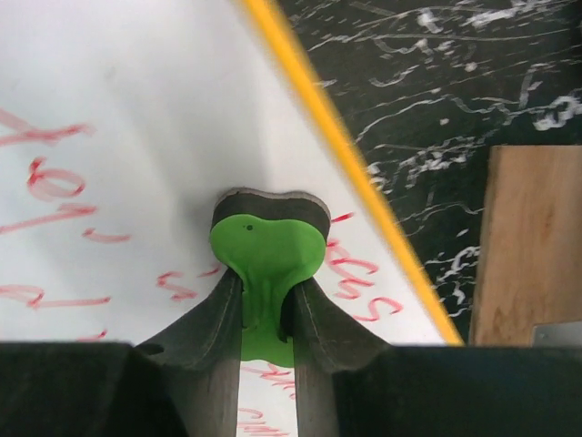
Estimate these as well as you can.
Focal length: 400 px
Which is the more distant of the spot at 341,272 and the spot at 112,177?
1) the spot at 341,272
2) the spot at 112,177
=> 1)
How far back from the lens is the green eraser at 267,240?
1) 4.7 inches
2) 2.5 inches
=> 1)
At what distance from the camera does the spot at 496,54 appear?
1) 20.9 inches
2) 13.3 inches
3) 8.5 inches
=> 2)
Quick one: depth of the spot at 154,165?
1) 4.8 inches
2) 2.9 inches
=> 1)
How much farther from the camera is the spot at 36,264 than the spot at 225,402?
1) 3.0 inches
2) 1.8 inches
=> 1)
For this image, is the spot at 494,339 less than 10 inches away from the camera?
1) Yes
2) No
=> 2)
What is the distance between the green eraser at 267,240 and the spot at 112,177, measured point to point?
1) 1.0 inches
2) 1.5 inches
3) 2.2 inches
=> 3)
